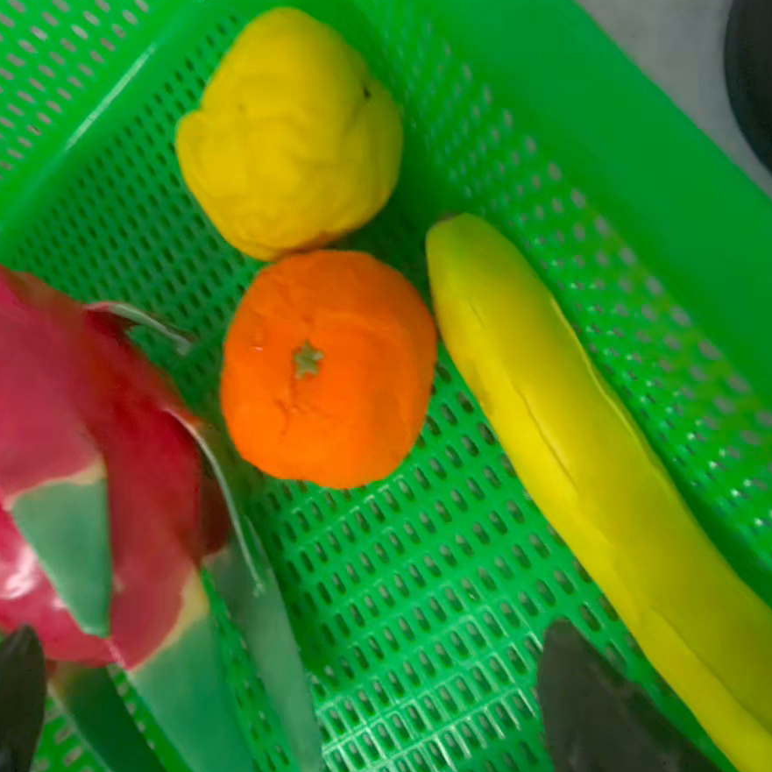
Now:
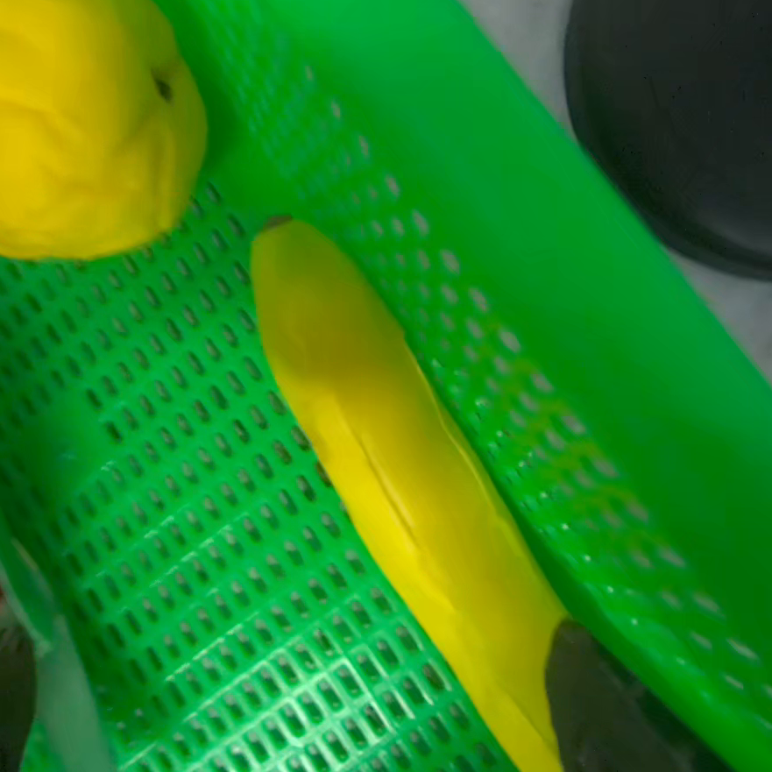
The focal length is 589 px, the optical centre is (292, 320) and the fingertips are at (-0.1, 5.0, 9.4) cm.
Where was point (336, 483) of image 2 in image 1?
[498, 433]
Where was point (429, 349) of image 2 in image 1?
[584, 313]
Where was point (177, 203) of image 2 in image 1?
[389, 177]
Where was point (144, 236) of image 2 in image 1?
[367, 207]
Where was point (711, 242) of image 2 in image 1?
out of view
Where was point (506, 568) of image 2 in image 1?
[660, 509]
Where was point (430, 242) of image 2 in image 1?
[587, 216]
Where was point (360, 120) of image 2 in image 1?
[527, 124]
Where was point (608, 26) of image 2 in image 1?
[767, 22]
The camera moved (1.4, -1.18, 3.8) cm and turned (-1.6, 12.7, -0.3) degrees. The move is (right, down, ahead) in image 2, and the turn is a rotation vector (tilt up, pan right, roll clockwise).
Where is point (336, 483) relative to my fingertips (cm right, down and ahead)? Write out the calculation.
Match in image 1: (498, 433)
Lens distortion: small
With the camera's turn undone = (498, 433) rotated by (1.6, -12.7, 0.3) degrees = (359, 411)
Shift in y = 411 - 483 = -72 px
Pixels from centre = 411 - 320 = 91 px
Depth = (focal length × move down - pixels from centre × move ahead) / shift = (589 × (-1.18) - 91 × 3.8) / (-72) = (-695.02 - 345.8) / (-72) = -1040.82 / (-72) = 14.5 cm
Right of the camera ≈ 1.1 cm
Down from the camera ≈ 3.7 cm
Offset = (right, down, depth) - fingertips = (1.1, 3.7, 14.5) - (-0.1, 5.0, 9.4) = (1.2, -1.3, 5.1) cm
Between the fingers? no
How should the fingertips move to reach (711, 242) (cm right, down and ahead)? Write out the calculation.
Match in image 1: out of view, so can't triangulate
Estimated depth ≈ 14.8 cm
Right of the camera ≈ 10.6 cm
Down from the camera ≈ -1.8 cm
Offset = (right, down, depth) - fingertips = (10.6, -1.8, 14.8) - (-0.1, 5.0, 9.4) = (10.7, -6.8, 5.4) cm
Between the fingers? no
